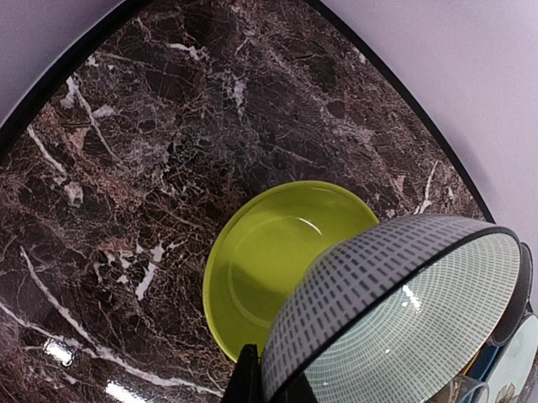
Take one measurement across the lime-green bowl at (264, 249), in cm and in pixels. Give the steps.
Physical size ≈ 10.0 cm
Edge pixels: (208, 326), (336, 185)
Size in pixels = √((336 − 208)² + (326 − 185)²) = 190 px
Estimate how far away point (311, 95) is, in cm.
20.9
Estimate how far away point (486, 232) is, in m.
0.061
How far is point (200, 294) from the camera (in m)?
0.181
